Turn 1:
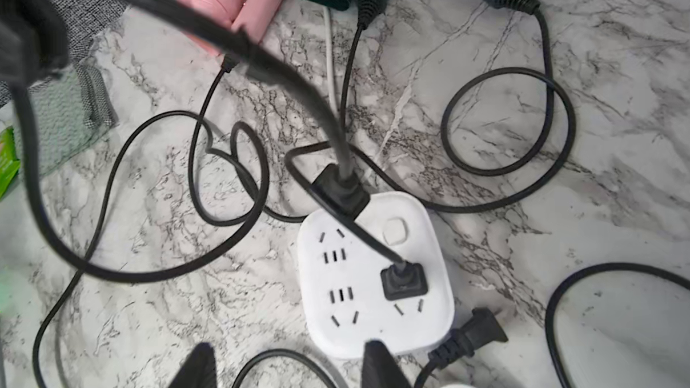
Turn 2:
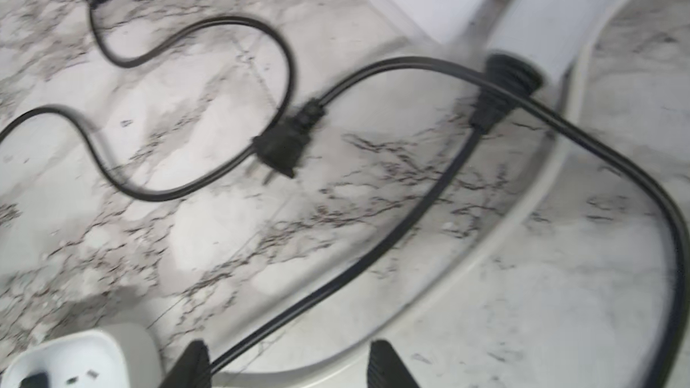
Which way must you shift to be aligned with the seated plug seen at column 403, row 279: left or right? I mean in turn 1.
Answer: Right, I think.
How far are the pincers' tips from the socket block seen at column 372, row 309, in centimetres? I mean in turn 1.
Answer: Roughly 17.2 cm.
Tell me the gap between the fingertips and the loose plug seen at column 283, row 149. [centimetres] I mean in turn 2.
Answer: I estimate 11.9 cm.
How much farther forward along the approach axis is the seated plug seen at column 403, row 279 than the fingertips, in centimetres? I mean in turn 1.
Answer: 12.2 cm along the approach axis.
